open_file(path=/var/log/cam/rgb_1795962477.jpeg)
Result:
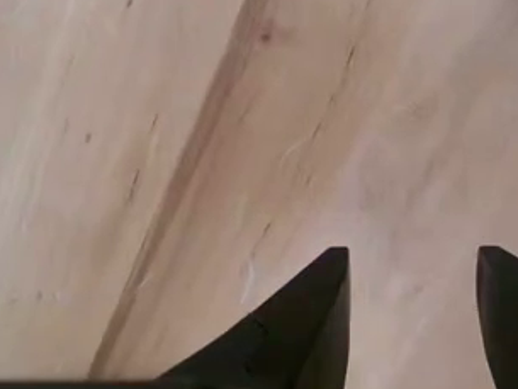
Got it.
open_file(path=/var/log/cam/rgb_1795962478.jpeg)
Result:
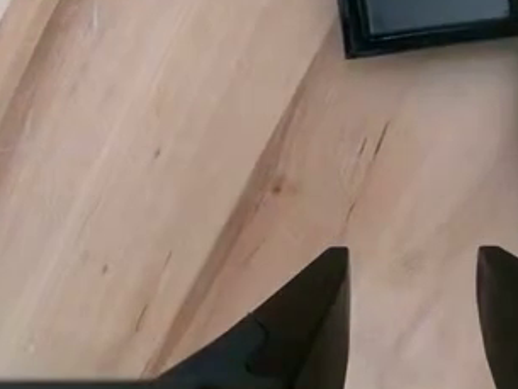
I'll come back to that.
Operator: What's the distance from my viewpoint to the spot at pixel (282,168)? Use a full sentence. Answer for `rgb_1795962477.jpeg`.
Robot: The spot at pixel (282,168) has a depth from the camera of 16.9 centimetres.
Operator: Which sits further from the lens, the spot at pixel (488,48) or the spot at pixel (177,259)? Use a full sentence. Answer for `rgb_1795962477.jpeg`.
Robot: Seen from the camera, of the spot at pixel (177,259) and the spot at pixel (488,48) the further one is the spot at pixel (177,259).
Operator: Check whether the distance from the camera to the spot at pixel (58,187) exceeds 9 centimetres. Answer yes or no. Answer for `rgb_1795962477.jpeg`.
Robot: yes
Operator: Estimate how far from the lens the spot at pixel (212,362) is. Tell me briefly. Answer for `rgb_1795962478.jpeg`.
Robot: The depth of the spot at pixel (212,362) is 6.6 centimetres.
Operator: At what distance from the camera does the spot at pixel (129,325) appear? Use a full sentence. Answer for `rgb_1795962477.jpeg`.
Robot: From the lens, the spot at pixel (129,325) is about 19.0 centimetres away.
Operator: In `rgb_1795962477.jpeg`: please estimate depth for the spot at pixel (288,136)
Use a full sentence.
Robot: The distance from the camera to the spot at pixel (288,136) is 16.6 centimetres.
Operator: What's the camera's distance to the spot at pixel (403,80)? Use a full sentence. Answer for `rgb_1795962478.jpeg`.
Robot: Seen from the camera, the spot at pixel (403,80) lies at a depth of 17.0 centimetres.
